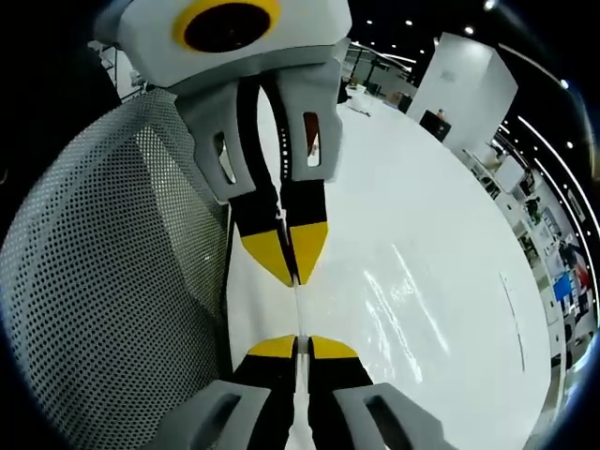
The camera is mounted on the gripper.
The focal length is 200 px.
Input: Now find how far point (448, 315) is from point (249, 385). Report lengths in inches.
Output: Estimated: 11 inches.
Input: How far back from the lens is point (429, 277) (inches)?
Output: Estimated at 9 inches.
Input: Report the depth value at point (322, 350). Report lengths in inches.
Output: 3 inches from the camera.
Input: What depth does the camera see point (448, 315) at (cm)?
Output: 20 centimetres or so.
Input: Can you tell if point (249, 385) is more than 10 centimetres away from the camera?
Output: no
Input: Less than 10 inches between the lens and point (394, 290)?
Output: yes
